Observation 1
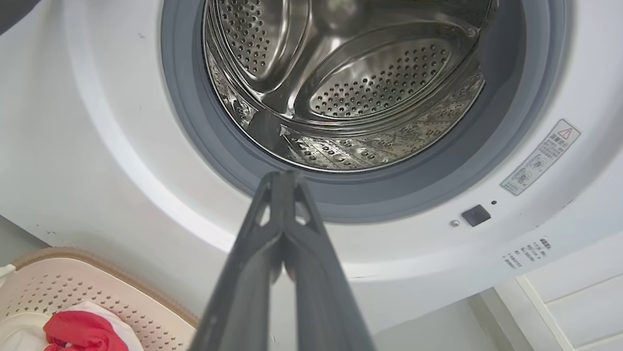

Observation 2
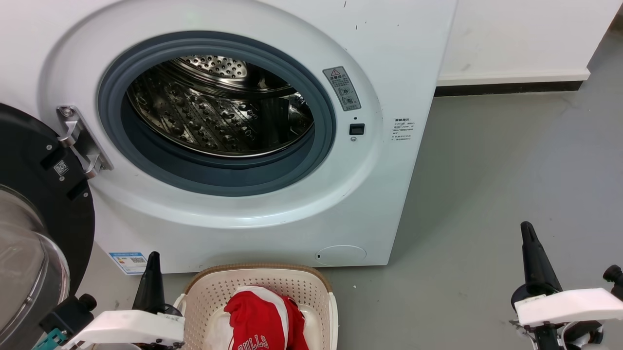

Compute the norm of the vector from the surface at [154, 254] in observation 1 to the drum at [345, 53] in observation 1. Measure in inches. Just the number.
19.7

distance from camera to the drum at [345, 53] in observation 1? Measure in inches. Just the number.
26.6

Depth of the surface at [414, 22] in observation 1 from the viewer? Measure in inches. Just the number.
24.8

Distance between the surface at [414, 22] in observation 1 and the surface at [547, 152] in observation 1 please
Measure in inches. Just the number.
15.6

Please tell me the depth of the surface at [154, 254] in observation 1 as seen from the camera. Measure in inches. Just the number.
17.6

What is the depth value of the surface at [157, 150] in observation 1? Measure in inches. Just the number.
14.5

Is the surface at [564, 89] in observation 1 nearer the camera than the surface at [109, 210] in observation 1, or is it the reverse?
surface at [564, 89] in observation 1

